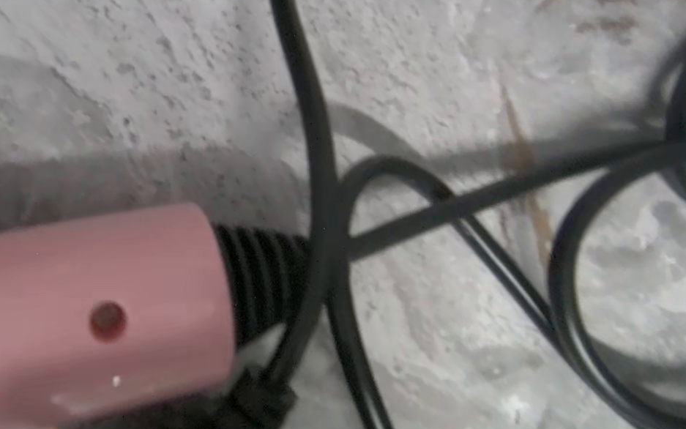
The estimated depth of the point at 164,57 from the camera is 10.6 cm.
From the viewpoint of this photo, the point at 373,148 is 12.5 cm away.
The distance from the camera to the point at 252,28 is 11.5 cm.
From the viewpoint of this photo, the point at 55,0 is 9.7 cm away.
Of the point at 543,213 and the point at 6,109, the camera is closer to the point at 6,109.
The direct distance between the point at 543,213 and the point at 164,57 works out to 10.1 cm.
